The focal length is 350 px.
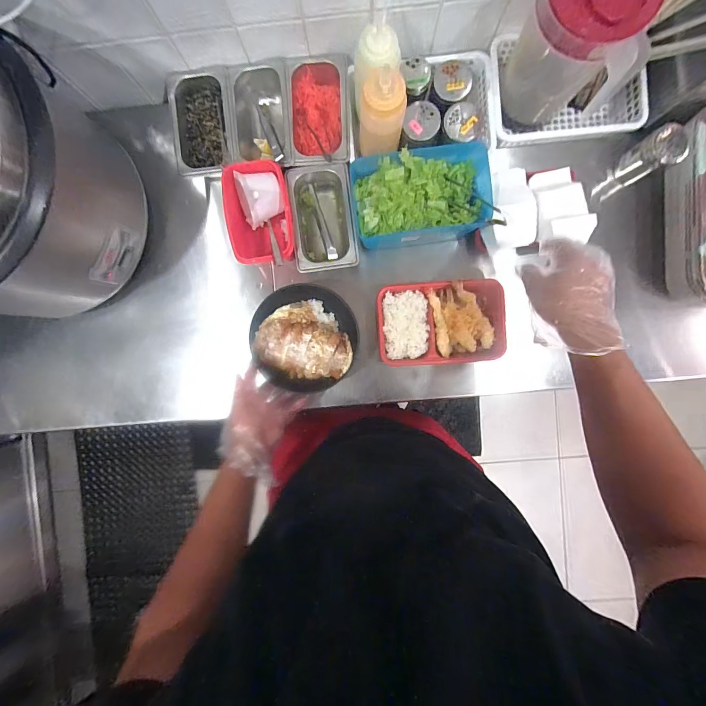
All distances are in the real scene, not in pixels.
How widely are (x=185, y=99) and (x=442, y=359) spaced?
0.62m

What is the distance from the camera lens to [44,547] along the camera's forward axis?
1.50 m

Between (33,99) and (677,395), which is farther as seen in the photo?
(677,395)

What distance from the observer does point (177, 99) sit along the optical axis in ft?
1.93

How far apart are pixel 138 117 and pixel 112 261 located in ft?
0.92

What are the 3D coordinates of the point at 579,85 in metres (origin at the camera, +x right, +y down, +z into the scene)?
(0.354, -0.419, 0.553)

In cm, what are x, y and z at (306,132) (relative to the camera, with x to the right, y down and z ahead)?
(-8.2, -38.9, 62.4)

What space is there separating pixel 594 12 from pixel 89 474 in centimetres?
207.5

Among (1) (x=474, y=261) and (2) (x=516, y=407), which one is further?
(2) (x=516, y=407)

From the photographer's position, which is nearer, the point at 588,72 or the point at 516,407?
the point at 588,72

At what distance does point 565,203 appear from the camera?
23.24 inches

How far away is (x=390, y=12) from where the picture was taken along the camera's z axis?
52.2cm

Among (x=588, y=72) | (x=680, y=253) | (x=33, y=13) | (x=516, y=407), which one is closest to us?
(x=33, y=13)

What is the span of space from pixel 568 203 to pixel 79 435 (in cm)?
187.9

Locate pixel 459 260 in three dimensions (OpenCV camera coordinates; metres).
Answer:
(0.219, -0.190, 0.724)

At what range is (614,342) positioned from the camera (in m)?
0.39

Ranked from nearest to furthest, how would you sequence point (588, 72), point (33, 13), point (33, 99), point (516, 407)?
1. point (33, 99)
2. point (33, 13)
3. point (588, 72)
4. point (516, 407)

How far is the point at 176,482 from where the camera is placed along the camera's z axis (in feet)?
5.46

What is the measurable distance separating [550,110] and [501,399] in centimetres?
105.8

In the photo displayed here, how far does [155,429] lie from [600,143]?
1774 mm

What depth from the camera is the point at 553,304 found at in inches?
17.05

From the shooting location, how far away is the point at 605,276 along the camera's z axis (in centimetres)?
42.4

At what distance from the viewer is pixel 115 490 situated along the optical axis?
160.9 cm
